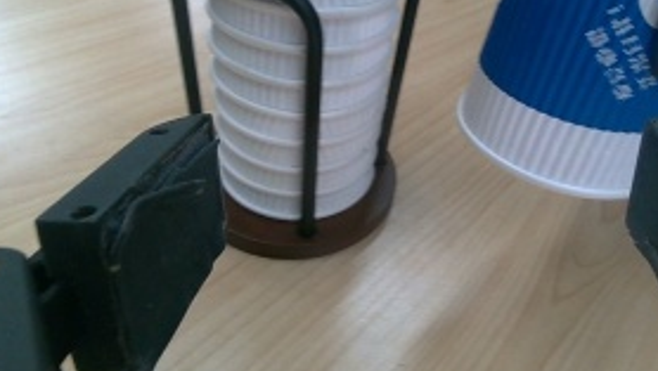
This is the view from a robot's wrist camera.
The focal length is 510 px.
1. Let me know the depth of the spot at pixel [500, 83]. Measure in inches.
6.0 inches, roughly.
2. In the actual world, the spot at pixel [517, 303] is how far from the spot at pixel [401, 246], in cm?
That's roughly 6.1 centimetres.
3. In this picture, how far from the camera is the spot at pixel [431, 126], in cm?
About 33.0 centimetres.
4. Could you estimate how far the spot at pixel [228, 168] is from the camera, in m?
0.243 metres, roughly.
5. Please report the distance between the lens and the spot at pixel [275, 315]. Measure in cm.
That's 22.3 centimetres.
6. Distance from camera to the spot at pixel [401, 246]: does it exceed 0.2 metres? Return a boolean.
true
